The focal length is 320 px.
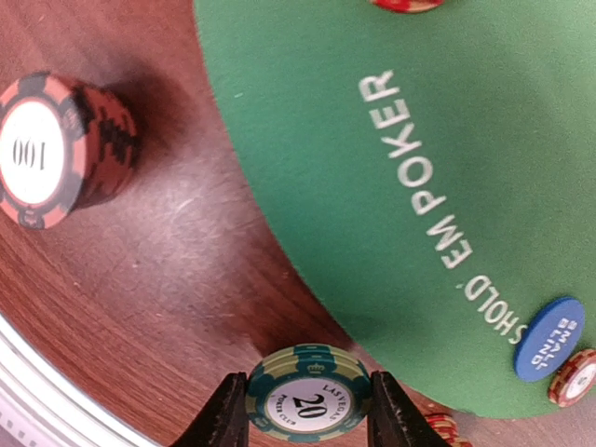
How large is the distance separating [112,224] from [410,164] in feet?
0.335

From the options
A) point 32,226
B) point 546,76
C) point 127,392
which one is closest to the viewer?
point 32,226

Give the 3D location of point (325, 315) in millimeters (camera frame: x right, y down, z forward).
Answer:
(8, 33, 108)

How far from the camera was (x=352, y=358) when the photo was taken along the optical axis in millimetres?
87

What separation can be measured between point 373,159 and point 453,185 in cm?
2.9

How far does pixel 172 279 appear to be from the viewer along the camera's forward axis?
0.103 meters

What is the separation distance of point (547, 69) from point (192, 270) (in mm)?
152

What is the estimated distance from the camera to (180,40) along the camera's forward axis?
8.3 cm

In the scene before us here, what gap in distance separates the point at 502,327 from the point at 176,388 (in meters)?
0.143

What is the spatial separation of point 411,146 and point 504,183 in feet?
0.131

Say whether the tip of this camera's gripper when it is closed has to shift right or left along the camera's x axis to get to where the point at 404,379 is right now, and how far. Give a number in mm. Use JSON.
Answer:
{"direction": "right", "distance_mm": 41}

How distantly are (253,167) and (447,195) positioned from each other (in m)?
0.063

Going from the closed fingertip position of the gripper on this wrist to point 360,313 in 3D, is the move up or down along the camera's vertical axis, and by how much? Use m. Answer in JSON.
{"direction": "up", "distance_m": 0.022}

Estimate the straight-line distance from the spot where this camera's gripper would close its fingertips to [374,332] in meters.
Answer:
0.033

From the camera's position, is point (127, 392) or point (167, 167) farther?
point (127, 392)

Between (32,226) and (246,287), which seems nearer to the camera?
(32,226)

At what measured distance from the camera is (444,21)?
0.268ft

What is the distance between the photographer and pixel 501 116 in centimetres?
9.1

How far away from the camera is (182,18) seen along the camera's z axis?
0.081 m

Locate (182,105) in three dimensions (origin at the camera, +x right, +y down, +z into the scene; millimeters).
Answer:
(-37, -36, 89)

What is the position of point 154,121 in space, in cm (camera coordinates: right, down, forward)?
(-4.7, -3.2, 8.9)

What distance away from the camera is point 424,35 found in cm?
8.3

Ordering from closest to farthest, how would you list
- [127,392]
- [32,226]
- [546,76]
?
[32,226] → [546,76] → [127,392]

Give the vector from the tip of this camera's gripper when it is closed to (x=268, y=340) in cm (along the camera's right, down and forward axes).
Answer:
(-1.4, -1.1, 1.8)

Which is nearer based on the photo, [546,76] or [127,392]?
[546,76]

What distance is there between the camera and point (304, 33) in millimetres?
83

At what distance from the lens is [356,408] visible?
0.085 meters
